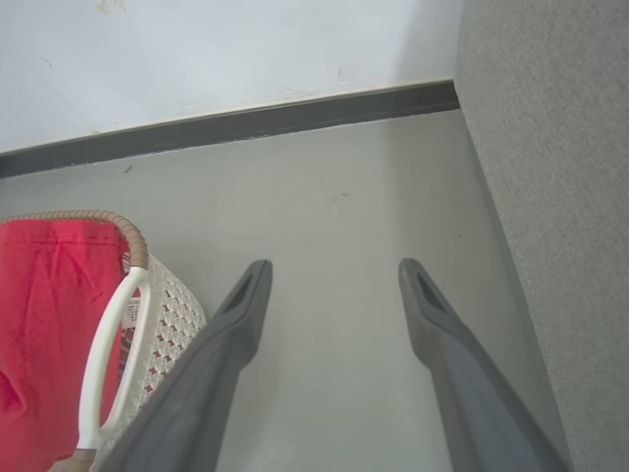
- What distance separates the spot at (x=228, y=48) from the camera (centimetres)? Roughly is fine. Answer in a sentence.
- In camera coordinates, the spot at (x=228, y=48) has a depth of 41 cm.
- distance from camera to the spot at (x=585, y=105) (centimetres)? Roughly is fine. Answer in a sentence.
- The spot at (x=585, y=105) lies at roughly 13 cm from the camera.
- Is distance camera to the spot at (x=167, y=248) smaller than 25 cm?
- Nope
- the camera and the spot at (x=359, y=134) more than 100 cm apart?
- Nope
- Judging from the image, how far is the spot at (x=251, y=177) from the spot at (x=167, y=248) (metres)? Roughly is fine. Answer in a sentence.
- distance from the spot at (x=251, y=177) to the spot at (x=167, y=248) is roughly 0.15 m
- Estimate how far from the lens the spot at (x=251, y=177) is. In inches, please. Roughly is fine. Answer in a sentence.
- The spot at (x=251, y=177) sits 19 in from the camera.
